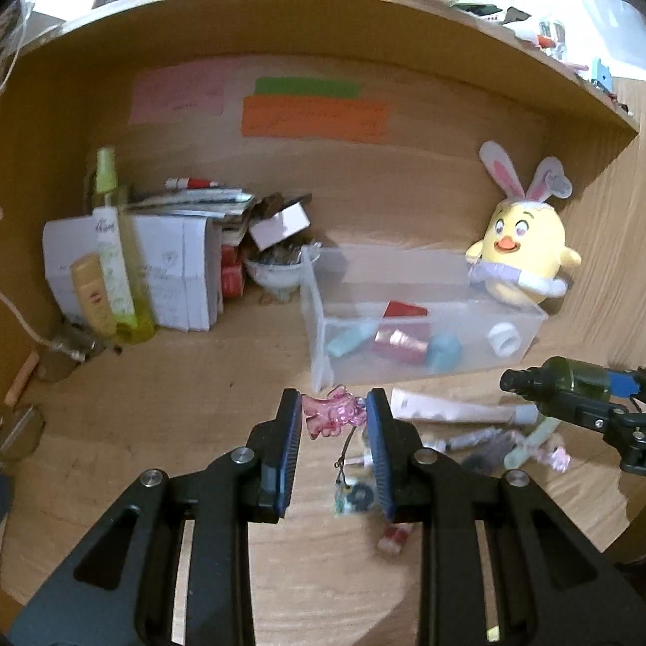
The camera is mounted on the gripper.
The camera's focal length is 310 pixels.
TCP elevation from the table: 10.5 centimeters
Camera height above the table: 20.6 centimeters
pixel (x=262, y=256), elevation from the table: 5.9 centimeters
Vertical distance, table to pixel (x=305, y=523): 0.0 centimeters
